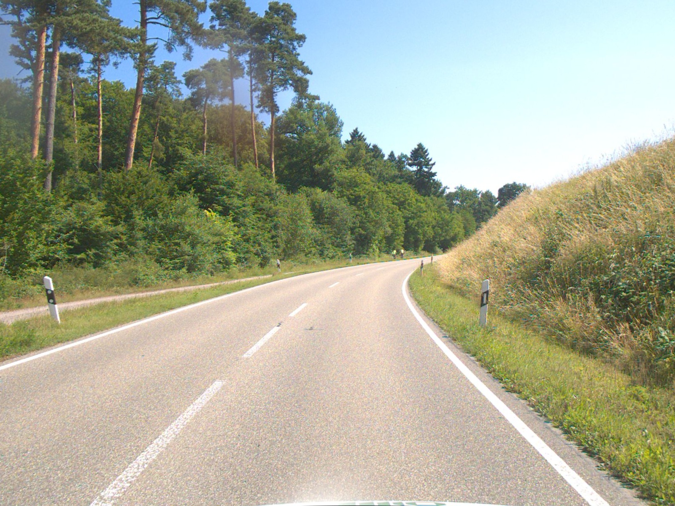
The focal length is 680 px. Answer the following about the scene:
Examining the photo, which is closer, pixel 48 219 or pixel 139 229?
pixel 48 219

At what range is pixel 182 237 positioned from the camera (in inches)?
1786

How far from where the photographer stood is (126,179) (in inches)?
1746

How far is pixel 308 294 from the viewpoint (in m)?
23.7

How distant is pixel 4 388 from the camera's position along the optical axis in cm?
757

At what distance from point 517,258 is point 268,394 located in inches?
595

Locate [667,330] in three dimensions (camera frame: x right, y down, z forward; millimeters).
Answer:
(3765, 839, 7674)

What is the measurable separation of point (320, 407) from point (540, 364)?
3.09 metres

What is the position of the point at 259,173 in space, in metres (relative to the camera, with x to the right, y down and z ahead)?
(-7.30, -7.17, 64.22)

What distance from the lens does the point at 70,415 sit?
6.29m

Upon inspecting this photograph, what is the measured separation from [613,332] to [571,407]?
4.55 meters

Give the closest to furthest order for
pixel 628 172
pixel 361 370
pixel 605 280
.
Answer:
pixel 361 370 < pixel 605 280 < pixel 628 172

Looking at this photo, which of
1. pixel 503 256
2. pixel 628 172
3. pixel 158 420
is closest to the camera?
pixel 158 420

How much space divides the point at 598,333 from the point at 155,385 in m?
6.72

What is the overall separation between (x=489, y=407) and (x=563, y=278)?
30.7ft

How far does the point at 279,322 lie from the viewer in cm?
1451

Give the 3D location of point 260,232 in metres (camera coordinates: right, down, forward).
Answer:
(-6.69, -1.70, 59.59)

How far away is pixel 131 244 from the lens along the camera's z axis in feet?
143

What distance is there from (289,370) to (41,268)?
2707 cm

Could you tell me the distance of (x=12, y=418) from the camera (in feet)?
20.5

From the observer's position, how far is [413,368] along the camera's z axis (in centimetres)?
896

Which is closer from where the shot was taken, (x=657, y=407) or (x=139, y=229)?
(x=657, y=407)

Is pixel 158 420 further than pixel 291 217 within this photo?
No
